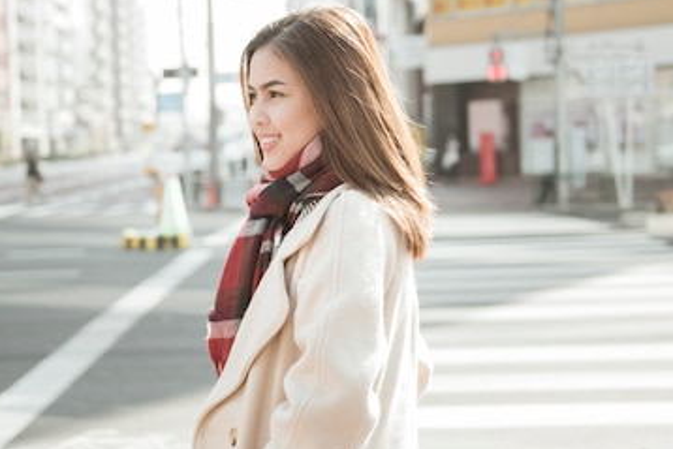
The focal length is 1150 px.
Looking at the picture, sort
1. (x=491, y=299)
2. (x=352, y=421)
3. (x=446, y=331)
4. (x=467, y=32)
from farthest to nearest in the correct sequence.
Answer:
(x=467, y=32) → (x=491, y=299) → (x=446, y=331) → (x=352, y=421)

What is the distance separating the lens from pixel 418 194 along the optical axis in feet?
7.75

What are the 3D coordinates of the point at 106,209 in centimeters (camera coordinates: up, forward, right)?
(40, 3091, -620)

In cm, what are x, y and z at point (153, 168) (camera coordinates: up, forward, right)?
(93, 1902, -304)

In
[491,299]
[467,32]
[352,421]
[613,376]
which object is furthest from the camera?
[467,32]

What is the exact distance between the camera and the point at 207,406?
2.32 metres

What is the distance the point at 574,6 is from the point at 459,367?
28431 mm

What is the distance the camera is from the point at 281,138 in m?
2.39

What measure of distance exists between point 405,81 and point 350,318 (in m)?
51.6

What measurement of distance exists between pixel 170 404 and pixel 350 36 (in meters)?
5.39

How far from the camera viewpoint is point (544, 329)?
9952mm

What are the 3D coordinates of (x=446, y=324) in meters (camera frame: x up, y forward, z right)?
(-0.89, 10.44, 0.98)

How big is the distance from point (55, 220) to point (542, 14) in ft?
55.3

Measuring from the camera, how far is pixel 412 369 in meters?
2.43

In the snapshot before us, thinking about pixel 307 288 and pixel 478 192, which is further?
pixel 478 192

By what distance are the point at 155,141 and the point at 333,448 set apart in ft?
58.5

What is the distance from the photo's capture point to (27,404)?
7492mm

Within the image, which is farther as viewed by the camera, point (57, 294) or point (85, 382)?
point (57, 294)

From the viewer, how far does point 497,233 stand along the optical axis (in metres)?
19.3

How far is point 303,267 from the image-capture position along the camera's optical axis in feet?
7.26

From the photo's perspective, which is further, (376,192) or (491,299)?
(491,299)

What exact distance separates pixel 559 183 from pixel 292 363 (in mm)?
22919

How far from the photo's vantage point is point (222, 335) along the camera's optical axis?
240 cm
